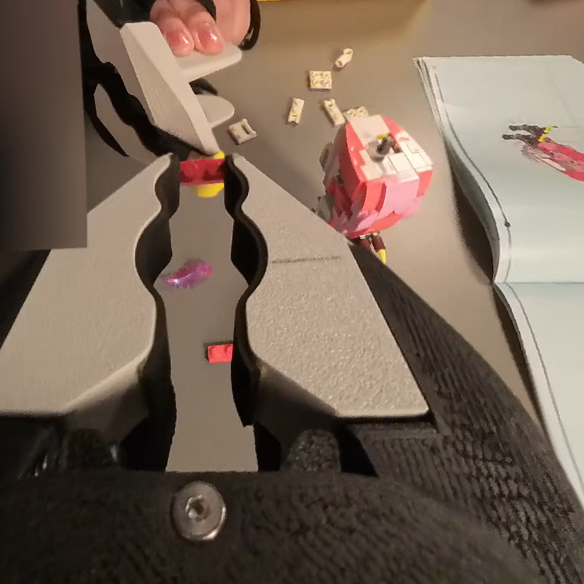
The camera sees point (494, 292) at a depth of 29 centimeters.
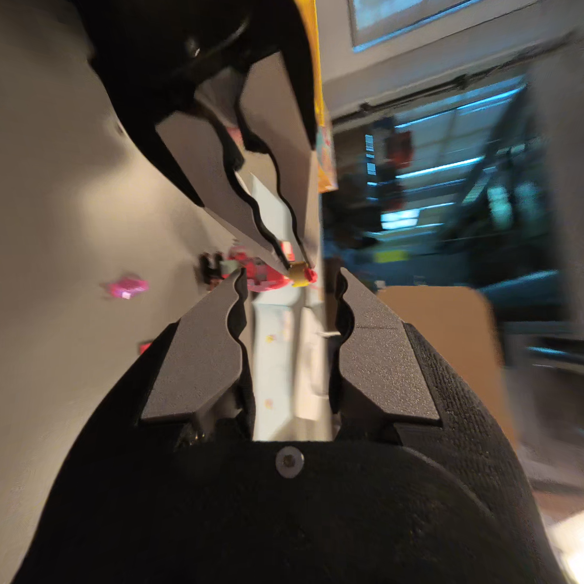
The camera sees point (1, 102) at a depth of 12 centimeters.
